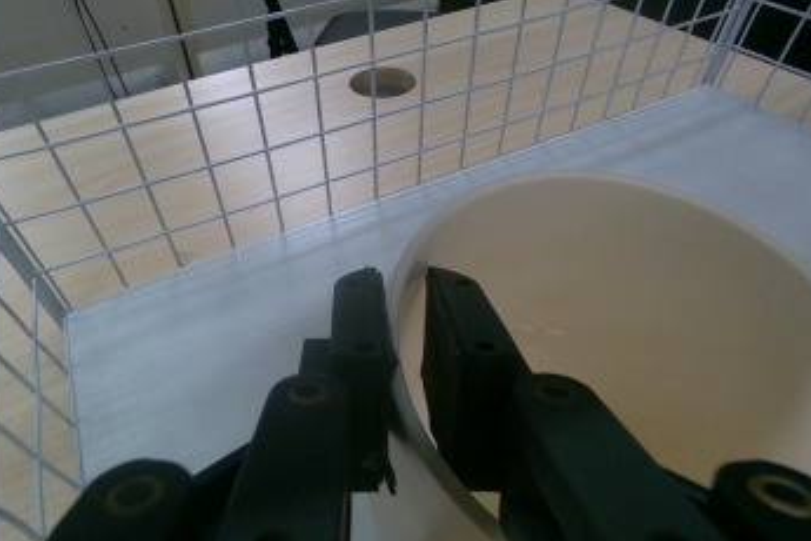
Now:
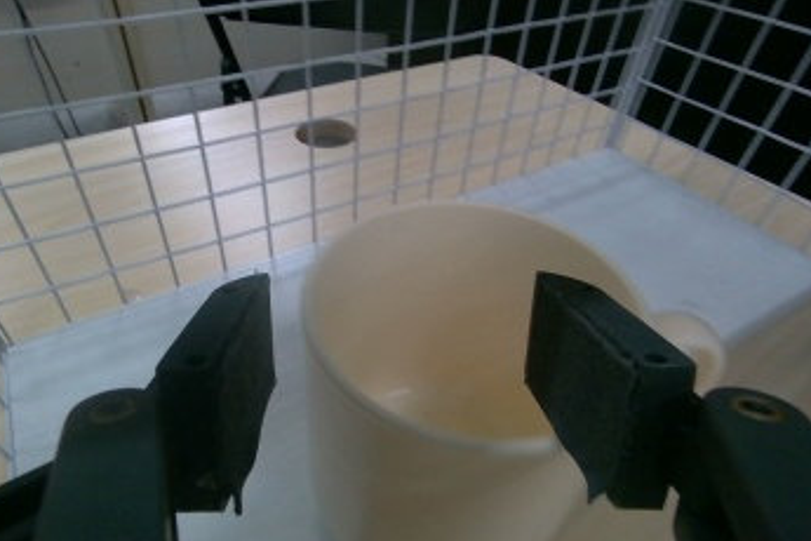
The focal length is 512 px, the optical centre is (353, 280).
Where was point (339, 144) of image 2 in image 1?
[398, 94]
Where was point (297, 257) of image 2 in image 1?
[358, 215]
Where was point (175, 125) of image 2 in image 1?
[225, 80]
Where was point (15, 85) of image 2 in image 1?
[66, 51]
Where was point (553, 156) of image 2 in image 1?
[640, 96]
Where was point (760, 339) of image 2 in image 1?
out of view
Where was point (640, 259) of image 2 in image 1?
[753, 211]
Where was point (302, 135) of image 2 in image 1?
[358, 85]
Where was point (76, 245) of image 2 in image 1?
[130, 207]
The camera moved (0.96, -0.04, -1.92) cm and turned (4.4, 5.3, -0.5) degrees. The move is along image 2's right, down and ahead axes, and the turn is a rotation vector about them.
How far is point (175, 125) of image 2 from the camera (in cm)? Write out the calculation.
Same point in image 1: (225, 80)
Lens distortion: small
Corrected for the turn = (225, 80) rotated by (-4.4, -5.3, 0.5) degrees = (179, 118)
Parallax in y = 118 − 125 = -7 px, too small to triangulate
Estimated depth ≈ 40.6 cm
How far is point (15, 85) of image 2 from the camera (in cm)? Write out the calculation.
Same point in image 1: (66, 51)
Lens distortion: small
Corrected for the turn = (66, 51) rotated by (-4.4, -5.3, 0.5) degrees = (13, 82)
Parallax in y = 82 − 85 = -3 px, too small to triangulate
Estimated depth ≈ 128.8 cm
